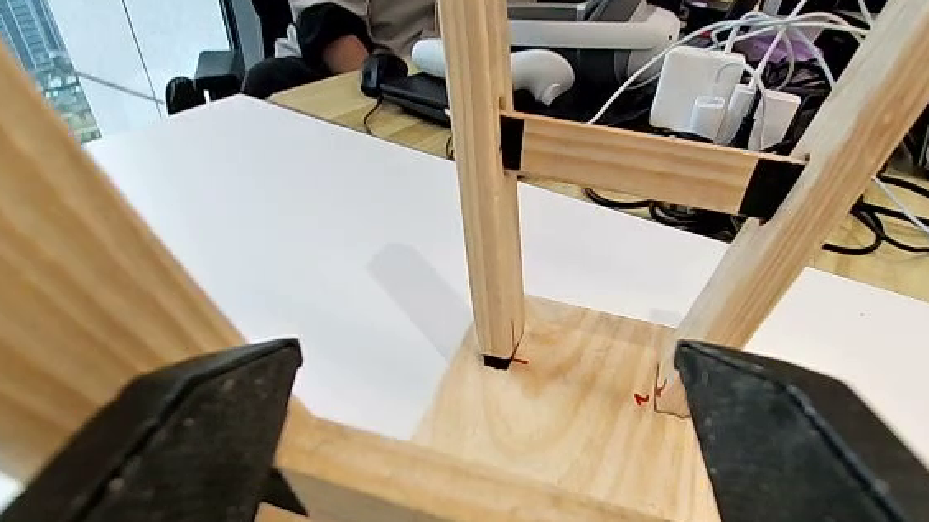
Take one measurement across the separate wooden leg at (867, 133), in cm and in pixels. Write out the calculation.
Physical size ≈ 3.0 cm
Endpoints: (824, 106), (892, 149)
Size in pixels = sqrt((892 - 824)^2 + (149 - 106)^2) = 80 px
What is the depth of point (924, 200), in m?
0.504
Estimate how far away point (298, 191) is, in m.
0.445
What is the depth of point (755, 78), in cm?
46.4
